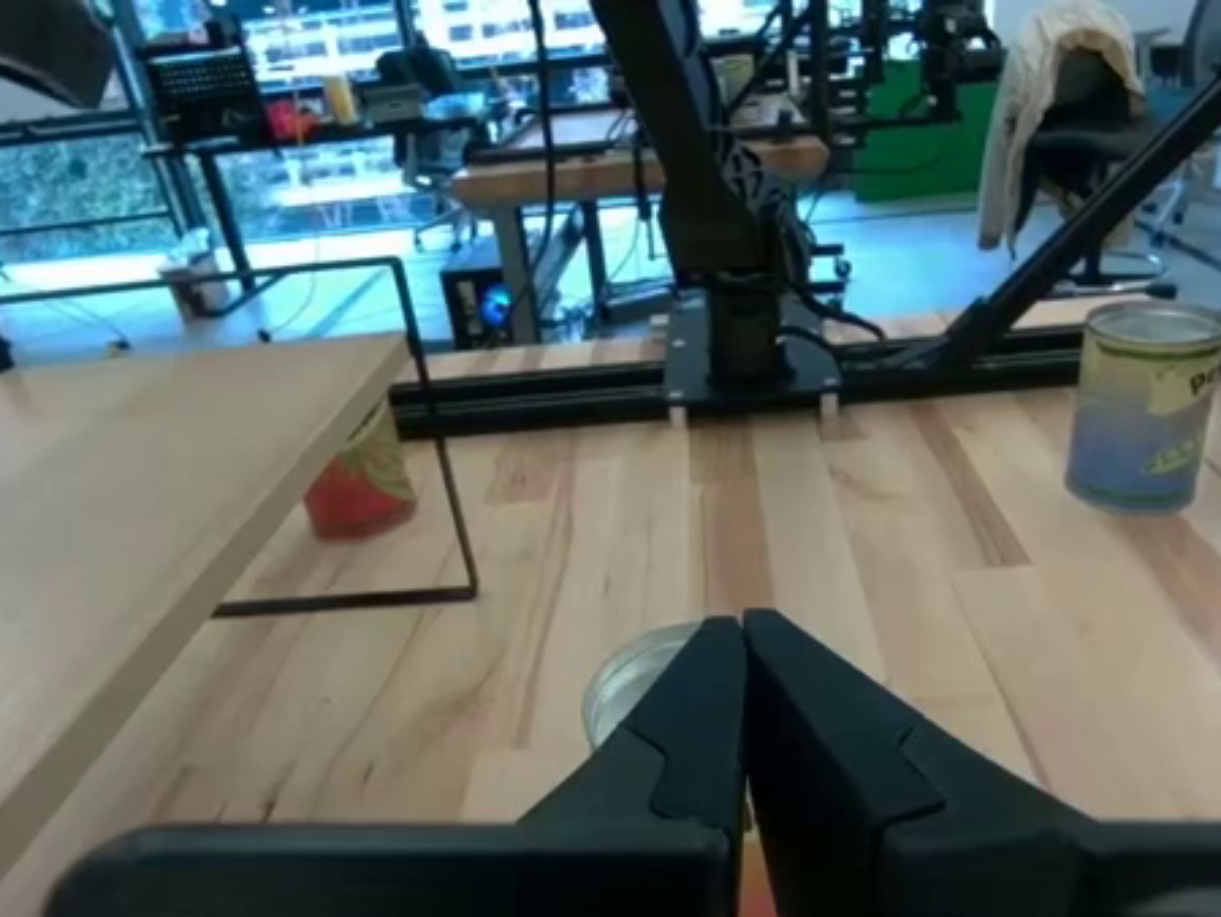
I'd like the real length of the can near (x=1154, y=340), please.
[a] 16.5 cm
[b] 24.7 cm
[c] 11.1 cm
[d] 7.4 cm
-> [c] 11.1 cm
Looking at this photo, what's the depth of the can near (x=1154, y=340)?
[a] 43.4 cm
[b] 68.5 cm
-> [a] 43.4 cm
